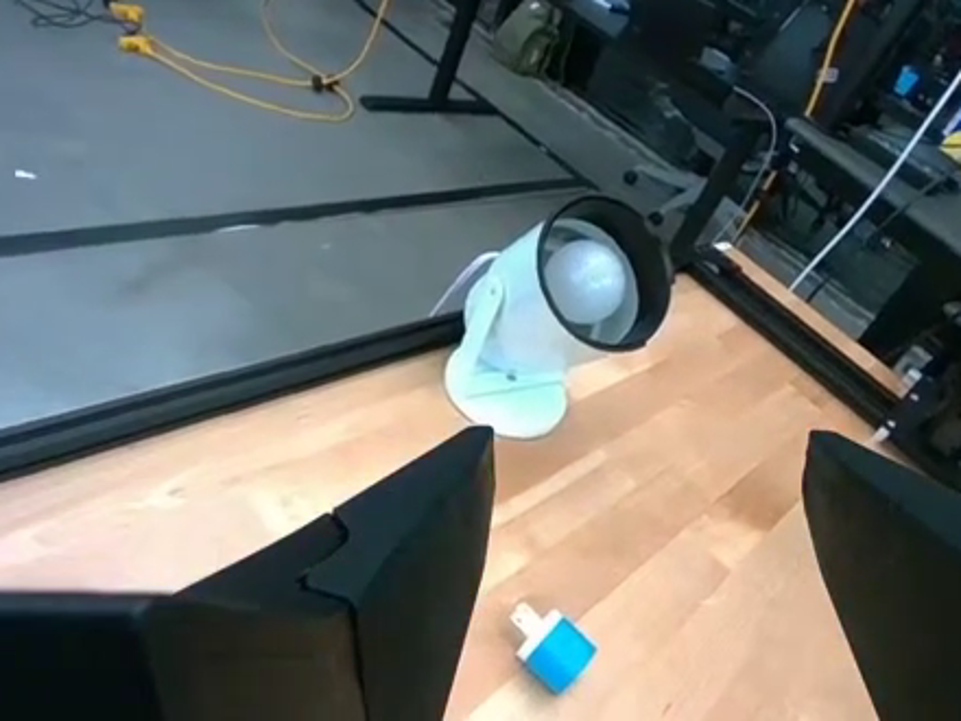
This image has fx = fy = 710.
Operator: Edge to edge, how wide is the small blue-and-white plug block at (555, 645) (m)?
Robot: 0.04 metres.
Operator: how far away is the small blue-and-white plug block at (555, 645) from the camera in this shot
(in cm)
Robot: 40 centimetres.
